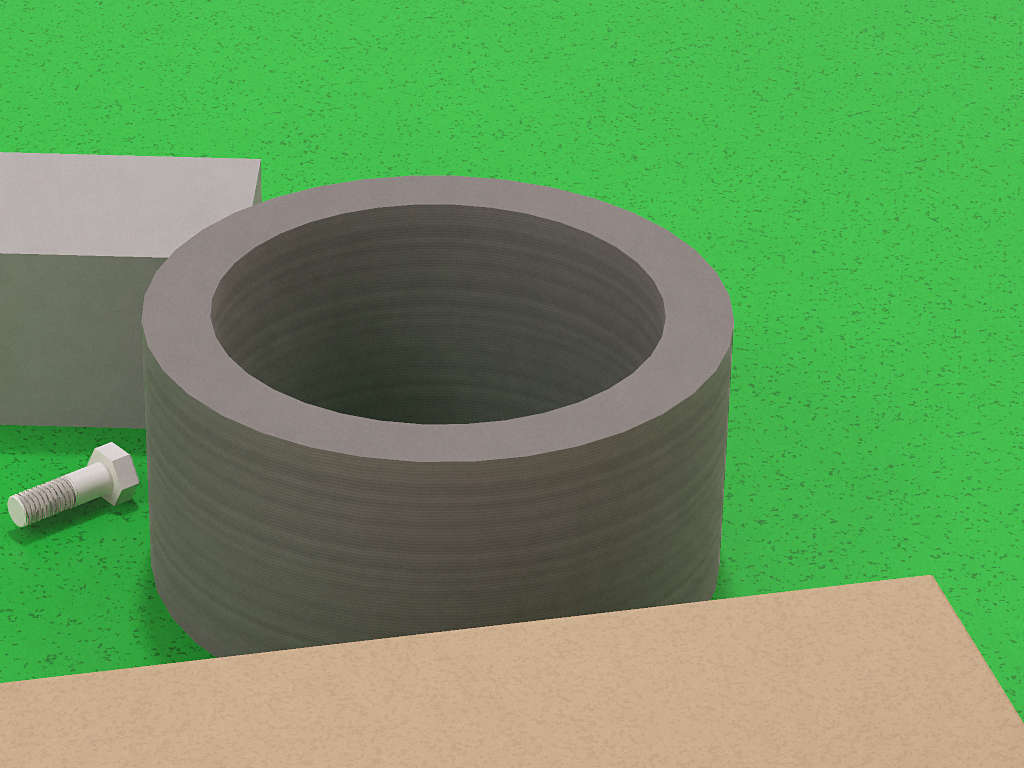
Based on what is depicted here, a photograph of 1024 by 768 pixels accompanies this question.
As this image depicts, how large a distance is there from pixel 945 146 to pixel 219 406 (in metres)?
0.246

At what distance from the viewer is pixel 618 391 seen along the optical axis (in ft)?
1.818

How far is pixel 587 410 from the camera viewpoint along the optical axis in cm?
54.9

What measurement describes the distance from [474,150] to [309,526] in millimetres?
207

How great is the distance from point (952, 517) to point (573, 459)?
0.101 meters

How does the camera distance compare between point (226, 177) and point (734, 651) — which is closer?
point (734, 651)

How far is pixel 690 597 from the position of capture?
22.72 inches

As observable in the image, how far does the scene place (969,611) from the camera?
588 mm

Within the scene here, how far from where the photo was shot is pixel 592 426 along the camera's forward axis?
54.5 cm

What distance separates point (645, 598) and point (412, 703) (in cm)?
7.6

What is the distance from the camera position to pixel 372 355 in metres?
0.623

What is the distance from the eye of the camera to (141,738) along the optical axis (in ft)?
1.608

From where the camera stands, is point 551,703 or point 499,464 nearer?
point 551,703

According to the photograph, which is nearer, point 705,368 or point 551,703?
point 551,703

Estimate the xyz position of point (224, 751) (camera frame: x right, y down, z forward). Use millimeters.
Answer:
(-41, 52, 488)

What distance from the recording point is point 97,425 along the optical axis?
634 mm

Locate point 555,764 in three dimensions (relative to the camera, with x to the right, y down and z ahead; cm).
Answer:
(0.6, 5.4, 48.7)

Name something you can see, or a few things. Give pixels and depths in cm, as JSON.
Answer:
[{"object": "bolt", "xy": [79, 487], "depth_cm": 60.4}]
